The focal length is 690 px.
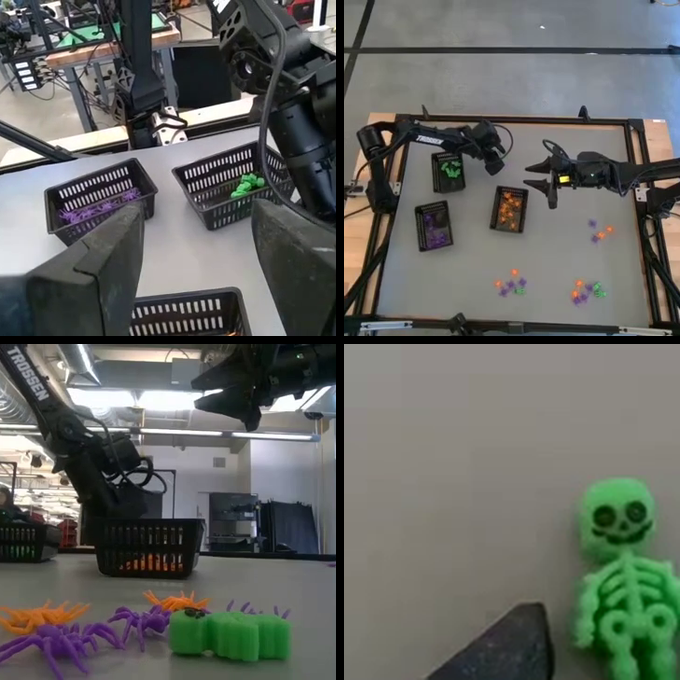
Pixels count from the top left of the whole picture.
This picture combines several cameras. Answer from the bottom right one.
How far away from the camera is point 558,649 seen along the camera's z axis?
105 millimetres

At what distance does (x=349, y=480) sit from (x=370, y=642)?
2.5 cm

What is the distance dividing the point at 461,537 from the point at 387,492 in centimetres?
1.4

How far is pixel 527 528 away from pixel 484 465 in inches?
0.47

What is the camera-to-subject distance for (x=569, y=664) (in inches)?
4.11

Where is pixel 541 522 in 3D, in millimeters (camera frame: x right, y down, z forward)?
(5, 2, 107)

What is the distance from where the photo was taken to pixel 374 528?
10.7 centimetres

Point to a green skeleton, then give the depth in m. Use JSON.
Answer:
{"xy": [626, 594], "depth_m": 0.101}

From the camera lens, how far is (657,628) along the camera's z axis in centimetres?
10.1

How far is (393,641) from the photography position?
0.10 m

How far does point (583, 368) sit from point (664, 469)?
21mm

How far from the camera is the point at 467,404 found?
0.11 m

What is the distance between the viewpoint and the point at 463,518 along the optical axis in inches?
4.21

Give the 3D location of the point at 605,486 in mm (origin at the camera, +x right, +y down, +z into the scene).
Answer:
(14, -4, 106)

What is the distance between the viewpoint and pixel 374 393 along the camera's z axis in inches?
4.35
